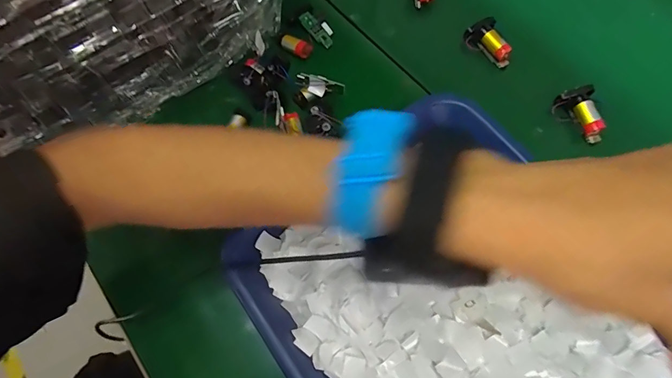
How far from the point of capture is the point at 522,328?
0.946ft

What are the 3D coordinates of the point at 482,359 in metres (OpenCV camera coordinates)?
(0.103, 0.120, 0.280)

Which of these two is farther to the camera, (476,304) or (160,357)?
(160,357)

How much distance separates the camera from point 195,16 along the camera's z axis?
0.33 meters

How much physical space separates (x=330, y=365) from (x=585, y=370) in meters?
0.18

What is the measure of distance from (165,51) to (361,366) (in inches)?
11.70

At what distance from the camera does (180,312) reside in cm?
42.6

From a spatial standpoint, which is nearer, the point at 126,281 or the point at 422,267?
the point at 422,267

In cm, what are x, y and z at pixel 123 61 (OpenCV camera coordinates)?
(-16.9, -10.2, 31.5)

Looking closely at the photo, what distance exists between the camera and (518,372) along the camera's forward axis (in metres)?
0.28

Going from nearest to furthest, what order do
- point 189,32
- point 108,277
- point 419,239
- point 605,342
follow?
point 419,239
point 605,342
point 189,32
point 108,277

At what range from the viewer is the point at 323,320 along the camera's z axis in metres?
0.29

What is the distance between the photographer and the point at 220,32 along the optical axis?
361 millimetres

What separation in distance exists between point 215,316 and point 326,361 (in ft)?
0.65

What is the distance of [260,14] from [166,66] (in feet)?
0.32

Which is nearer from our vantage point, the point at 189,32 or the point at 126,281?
the point at 189,32

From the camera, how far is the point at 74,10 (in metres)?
0.23

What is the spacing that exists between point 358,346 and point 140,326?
25.5 centimetres

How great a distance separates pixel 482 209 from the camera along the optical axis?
15.2 centimetres

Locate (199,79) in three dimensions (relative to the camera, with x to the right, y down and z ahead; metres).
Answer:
(-0.134, -0.108, 0.390)

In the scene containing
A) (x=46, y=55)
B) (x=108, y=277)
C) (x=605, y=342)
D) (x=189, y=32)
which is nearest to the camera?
(x=46, y=55)

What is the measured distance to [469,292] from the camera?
0.30 meters

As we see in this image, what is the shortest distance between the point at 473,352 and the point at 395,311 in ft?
0.20
